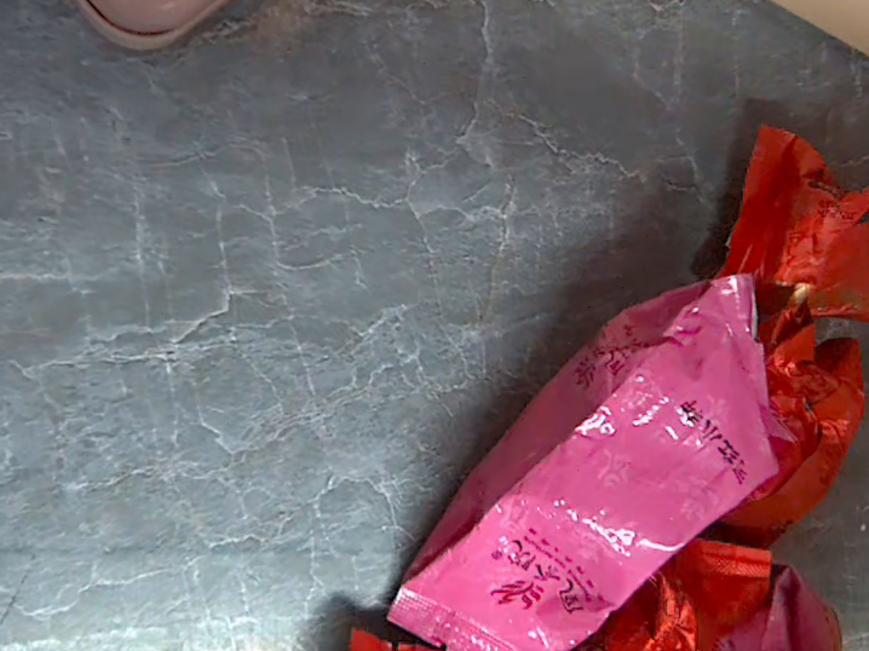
- the pink tea bag at (632, 454) camera depth: 0.22 m.
- length (the pink tea bag at (632, 454)): 0.12 m.
